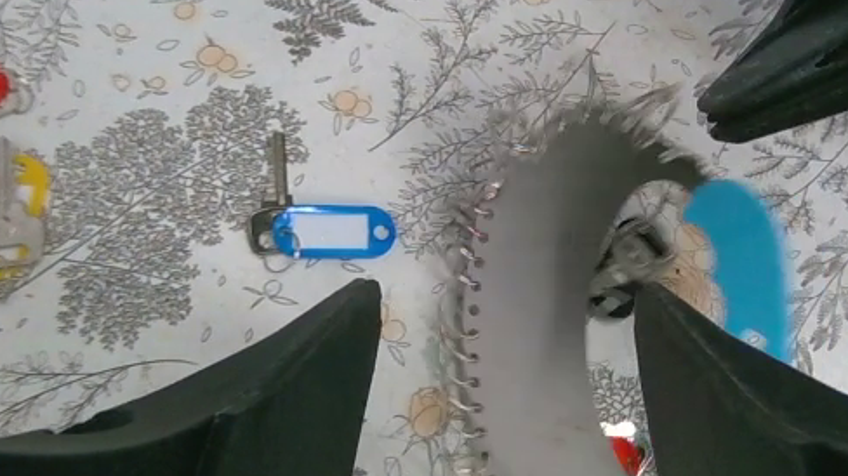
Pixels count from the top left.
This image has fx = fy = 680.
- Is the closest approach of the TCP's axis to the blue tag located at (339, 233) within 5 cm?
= no
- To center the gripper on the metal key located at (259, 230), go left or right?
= left
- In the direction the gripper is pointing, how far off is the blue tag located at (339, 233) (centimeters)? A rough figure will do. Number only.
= 9
